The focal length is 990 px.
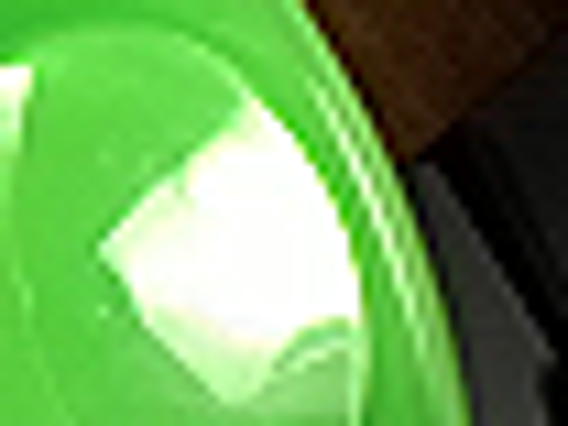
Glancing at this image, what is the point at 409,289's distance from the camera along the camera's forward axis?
0.114m

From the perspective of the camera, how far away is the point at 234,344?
0.177 m

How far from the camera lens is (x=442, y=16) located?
3.375 feet

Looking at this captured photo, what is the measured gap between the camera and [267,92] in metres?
0.165

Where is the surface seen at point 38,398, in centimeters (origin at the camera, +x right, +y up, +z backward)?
(-4.7, -3.5, -19.4)

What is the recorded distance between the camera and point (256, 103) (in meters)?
0.168

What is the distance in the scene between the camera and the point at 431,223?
75.0 cm

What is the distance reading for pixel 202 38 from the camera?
16.5 cm

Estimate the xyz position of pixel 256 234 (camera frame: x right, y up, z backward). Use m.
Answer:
(-0.005, -0.003, -0.172)

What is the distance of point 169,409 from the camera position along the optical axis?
183 millimetres

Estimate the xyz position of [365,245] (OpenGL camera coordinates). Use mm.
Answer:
(12, -4, -145)

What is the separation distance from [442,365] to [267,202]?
63 millimetres

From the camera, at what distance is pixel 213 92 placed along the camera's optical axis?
17.1cm

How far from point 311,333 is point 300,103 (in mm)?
40
